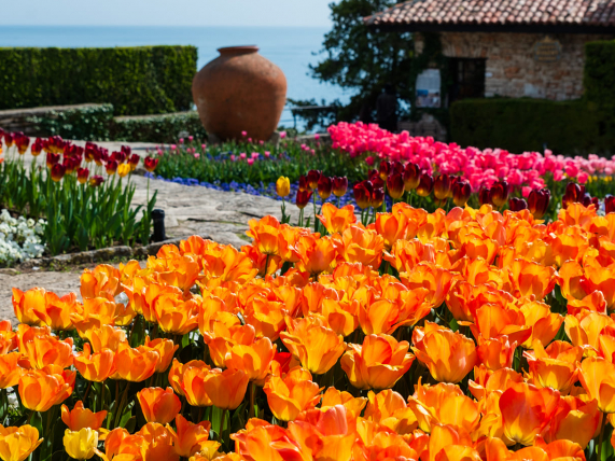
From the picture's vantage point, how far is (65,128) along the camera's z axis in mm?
19318

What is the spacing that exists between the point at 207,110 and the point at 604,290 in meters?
13.5

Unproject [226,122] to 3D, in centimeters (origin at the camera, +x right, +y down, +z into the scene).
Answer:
(-139, -188, 1543)

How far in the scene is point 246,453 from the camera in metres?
1.52

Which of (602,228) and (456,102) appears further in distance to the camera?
(456,102)

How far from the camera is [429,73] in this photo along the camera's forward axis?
22218mm

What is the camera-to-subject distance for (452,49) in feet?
72.5

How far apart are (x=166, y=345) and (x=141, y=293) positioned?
0.40m

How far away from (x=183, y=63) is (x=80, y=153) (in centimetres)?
1641

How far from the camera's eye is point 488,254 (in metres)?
3.00

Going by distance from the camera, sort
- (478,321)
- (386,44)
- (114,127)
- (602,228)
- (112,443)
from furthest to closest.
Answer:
(386,44)
(114,127)
(602,228)
(478,321)
(112,443)

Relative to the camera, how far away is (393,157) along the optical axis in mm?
8164

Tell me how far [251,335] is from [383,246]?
4.10ft

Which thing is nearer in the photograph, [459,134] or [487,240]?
[487,240]

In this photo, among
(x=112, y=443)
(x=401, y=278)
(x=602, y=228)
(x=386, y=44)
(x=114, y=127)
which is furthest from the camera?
(x=386, y=44)

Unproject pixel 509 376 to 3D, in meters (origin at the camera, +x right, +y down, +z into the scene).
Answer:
(0.41, 0.30, 1.74)

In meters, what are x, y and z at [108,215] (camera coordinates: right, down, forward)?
(-1.50, -0.11, 6.75)

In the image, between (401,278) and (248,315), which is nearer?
(248,315)

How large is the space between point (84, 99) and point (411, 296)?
1986cm

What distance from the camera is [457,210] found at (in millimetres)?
3754

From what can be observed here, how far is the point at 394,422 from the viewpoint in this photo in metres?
1.57

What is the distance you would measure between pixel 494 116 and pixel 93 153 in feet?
49.2

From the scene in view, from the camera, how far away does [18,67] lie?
65.3ft
